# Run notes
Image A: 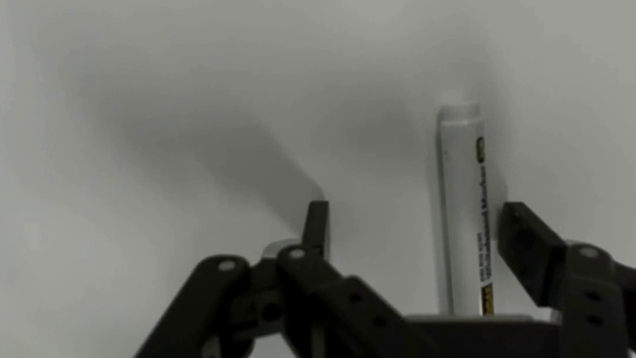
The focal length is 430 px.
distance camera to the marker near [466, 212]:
0.164 m
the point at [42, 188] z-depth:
0.169 m
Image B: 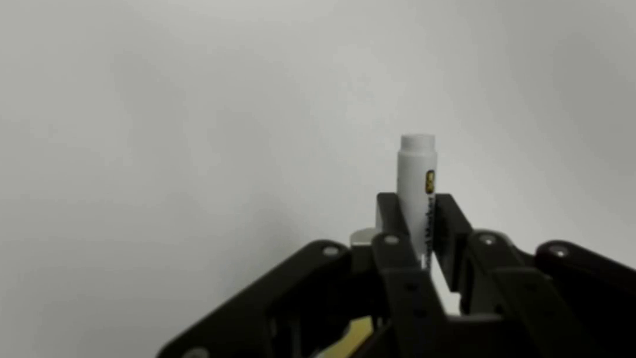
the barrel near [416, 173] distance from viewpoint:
0.157 m
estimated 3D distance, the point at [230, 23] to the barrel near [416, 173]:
0.238 m
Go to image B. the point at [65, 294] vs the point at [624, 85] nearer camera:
The point at [65, 294]
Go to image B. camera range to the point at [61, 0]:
0.321 m
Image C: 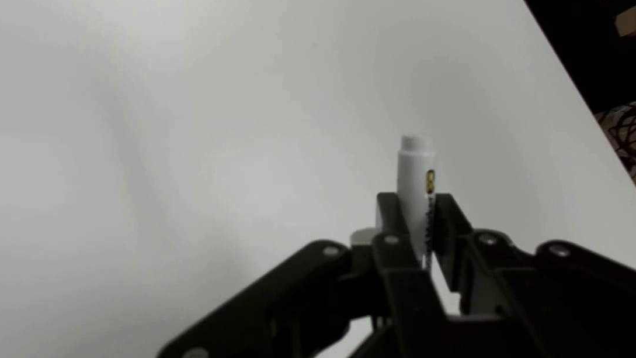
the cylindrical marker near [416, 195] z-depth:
0.157 m
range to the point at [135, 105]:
0.300 m
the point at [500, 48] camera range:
0.432 m
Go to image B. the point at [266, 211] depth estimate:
0.334 m
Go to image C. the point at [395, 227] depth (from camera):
0.139 m
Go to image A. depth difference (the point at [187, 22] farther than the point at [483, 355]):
0.070 m
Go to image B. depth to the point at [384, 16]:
0.349 m
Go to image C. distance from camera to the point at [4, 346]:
0.253 m
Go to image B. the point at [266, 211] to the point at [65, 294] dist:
0.152 m
